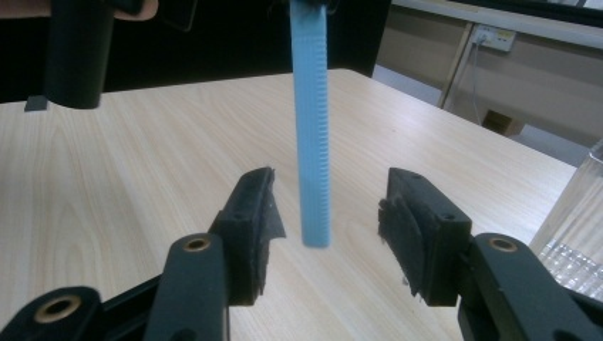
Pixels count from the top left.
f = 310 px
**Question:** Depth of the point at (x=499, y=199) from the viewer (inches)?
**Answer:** ~12.4 inches.

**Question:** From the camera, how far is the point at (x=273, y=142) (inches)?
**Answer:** ~14.3 inches.

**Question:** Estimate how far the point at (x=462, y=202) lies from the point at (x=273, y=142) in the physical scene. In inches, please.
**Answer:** ~8.3 inches.

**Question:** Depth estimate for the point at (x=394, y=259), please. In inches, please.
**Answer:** ~9.3 inches.

